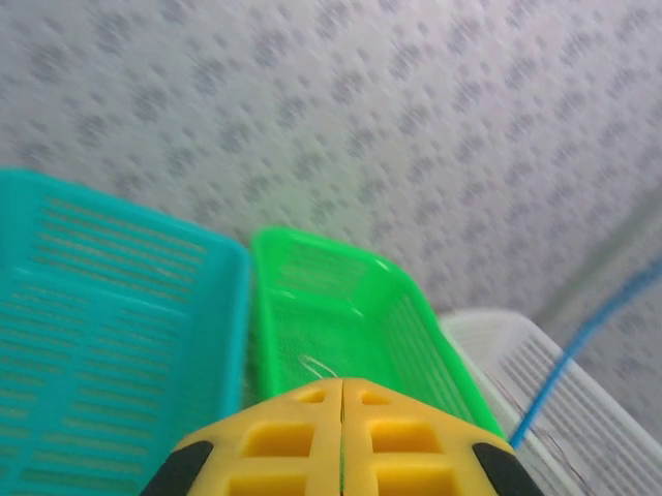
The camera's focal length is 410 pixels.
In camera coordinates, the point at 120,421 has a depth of 35 cm.
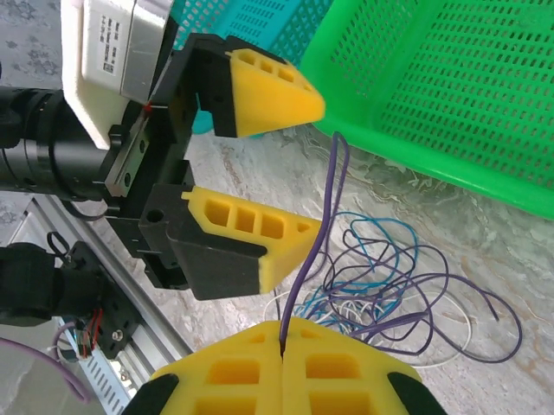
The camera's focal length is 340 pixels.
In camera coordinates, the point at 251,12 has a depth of 48 cm.
